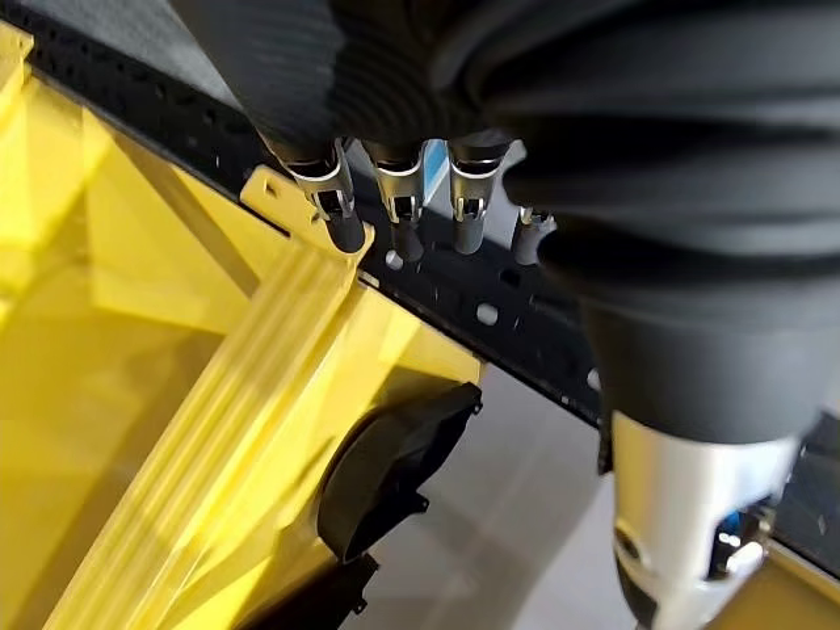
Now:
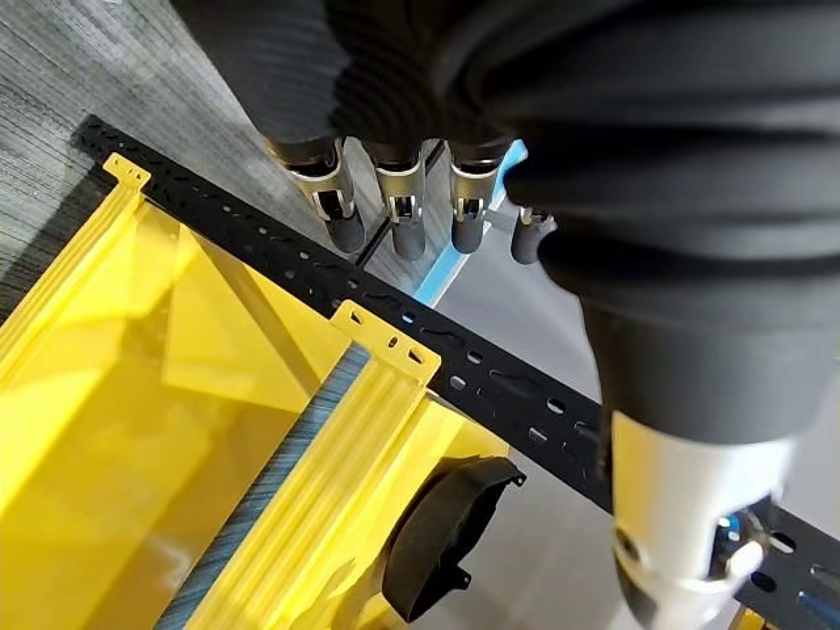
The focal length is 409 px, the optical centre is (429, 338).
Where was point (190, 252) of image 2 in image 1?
[101, 145]
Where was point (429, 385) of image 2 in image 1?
[361, 265]
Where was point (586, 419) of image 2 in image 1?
[544, 290]
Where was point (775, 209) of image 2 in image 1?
on the gripper
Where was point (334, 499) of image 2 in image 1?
[251, 398]
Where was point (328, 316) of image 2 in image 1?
[238, 191]
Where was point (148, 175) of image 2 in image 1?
[31, 41]
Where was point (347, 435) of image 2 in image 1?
[265, 326]
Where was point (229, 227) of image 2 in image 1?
[122, 95]
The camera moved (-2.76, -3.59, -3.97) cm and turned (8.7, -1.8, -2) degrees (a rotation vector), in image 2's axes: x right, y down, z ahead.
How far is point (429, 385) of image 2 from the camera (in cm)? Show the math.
Match in image 1: (361, 265)
Lens distortion: small
Without the rotation = (361, 265) rotated by (-8.7, 1.8, 2) degrees = (377, 326)
Shift in y = 326 - 385 = -59 px
Pixels from centre = 326 - 338 = -12 px
Depth = (focal length * move down - pixels from centre * move ahead) / shift = (409 * (-3.59) - (-12) * (-3.97)) / (-59) = (-1468.31 - 47.64) / (-59) = -1515.95 / (-59) = 25.7 cm
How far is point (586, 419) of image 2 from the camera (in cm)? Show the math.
Match in image 1: (544, 290)
Lens distortion: small
Without the rotation = (544, 290) rotated by (-8.7, 1.8, 2) degrees = (558, 356)
Shift in y = 356 - 419 = -63 px
Pixels from centre = 356 - 338 = 18 px
Depth = (focal length * move down - pixels from centre * move ahead) / shift = (409 * (-3.59) - 18 * (-3.97)) / (-63) = (-1468.31 - (-71.46)) / (-63) = -1396.85 / (-63) = 22.2 cm
